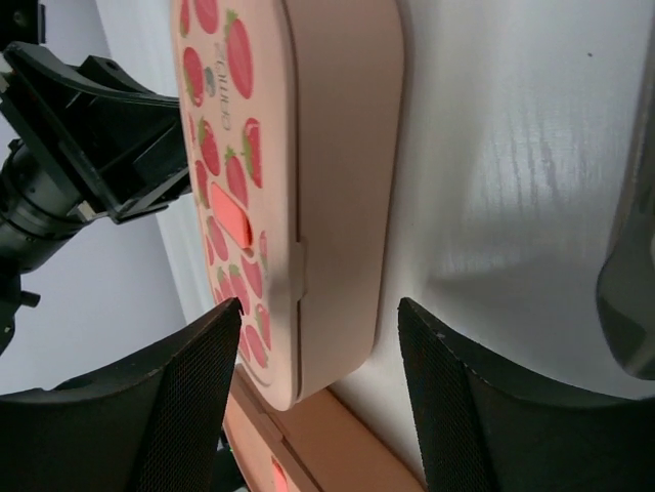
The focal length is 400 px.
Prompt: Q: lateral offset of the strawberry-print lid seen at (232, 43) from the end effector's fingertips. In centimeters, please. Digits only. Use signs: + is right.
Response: -2.5

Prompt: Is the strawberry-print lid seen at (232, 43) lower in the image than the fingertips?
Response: no

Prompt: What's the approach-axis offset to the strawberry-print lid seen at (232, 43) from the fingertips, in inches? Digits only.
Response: 1.8

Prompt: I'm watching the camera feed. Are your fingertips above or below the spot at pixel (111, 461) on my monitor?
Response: above

